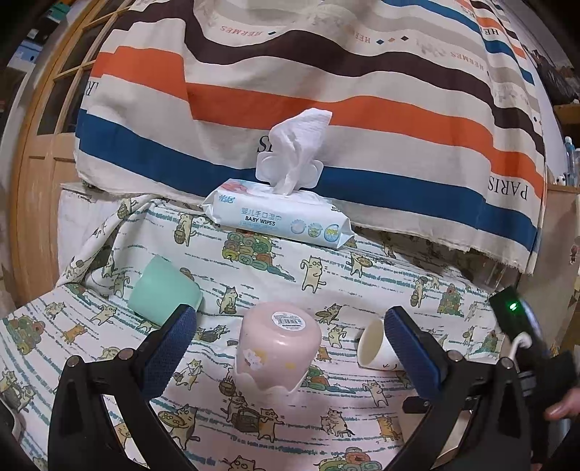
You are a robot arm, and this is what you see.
[request] Moving the striped cloth near (434, 146) away from the photo's centre by pulling: which side is the puller on, right or left?
[reply] right
[request] Ignoring the half of the frame that the part of the striped cloth near (434, 146) is missing from, which half remains to look at, right or left?
[reply] right
[request] To check whether a tray fits between them, you run a ruler from the pink cup near (281, 339) toward the mint cup near (162, 288). Which way in the picture does it point, right or left?
[reply] left
[request] After mirroring the image top-to-bottom, is the mint cup near (162, 288) on the right or left side?
[reply] left
